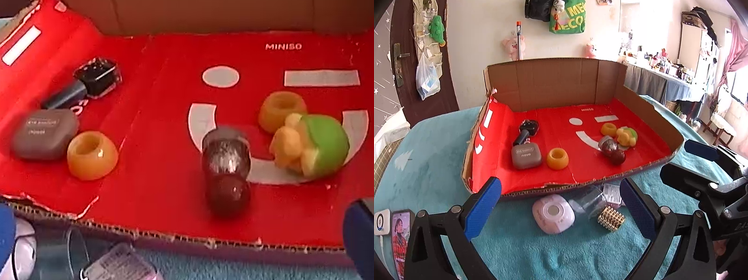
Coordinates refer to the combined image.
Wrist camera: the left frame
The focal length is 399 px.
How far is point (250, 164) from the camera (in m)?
0.260
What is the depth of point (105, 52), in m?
0.422
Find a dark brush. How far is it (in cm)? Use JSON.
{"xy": [84, 84], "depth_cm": 34.8}
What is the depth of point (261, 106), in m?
0.284
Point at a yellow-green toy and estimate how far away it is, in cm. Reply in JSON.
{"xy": [309, 144], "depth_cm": 22.3}
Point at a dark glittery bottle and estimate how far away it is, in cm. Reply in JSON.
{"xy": [227, 163], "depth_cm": 23.4}
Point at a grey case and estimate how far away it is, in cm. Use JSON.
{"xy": [44, 134], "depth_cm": 29.1}
